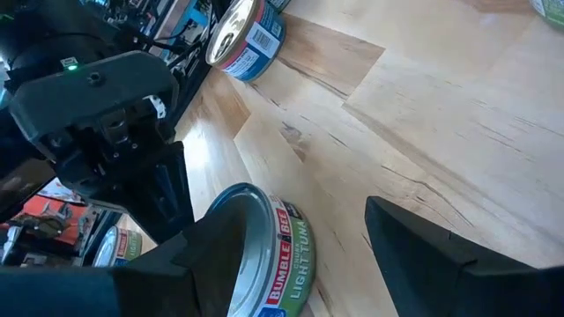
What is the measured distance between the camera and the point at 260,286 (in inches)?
5.15

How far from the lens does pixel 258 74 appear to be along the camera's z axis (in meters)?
0.29

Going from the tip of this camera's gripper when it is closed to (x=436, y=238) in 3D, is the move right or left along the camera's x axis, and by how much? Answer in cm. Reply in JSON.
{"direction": "right", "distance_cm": 2.8}

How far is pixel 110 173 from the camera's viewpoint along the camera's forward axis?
0.513ft

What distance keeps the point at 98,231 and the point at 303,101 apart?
499 mm

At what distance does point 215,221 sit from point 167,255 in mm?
21

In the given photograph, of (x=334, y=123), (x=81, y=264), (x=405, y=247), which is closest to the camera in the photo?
(x=405, y=247)

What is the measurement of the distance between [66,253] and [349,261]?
4548 mm

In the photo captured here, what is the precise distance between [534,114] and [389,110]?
6.2 cm

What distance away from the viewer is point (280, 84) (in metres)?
0.26

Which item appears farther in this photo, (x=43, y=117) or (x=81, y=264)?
(x=81, y=264)

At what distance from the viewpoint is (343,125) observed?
0.18 m

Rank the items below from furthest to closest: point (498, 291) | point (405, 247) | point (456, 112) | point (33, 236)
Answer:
1. point (33, 236)
2. point (456, 112)
3. point (405, 247)
4. point (498, 291)

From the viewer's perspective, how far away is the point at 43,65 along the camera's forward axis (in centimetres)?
15.9

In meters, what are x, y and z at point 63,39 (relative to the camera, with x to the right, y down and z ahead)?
(-0.128, -0.071, 0.165)

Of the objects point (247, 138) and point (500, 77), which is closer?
point (500, 77)

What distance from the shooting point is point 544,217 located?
0.09 meters

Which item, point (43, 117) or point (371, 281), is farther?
point (371, 281)

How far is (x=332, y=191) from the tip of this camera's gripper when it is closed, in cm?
5.7

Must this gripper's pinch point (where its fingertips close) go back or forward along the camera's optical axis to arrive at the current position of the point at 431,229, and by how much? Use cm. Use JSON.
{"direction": "back", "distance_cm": 3.3}

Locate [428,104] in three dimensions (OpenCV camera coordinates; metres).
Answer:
(0.070, -0.027, 0.138)

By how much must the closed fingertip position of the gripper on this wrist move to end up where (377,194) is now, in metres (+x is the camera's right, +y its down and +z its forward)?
(0.036, -0.003, 0.031)

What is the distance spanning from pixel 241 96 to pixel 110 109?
0.21m

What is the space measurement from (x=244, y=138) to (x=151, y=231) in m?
0.12

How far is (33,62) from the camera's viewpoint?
158mm

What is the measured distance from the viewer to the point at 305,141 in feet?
0.66

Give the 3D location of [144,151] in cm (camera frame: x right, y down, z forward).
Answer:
(-8.1, -0.6, 16.4)
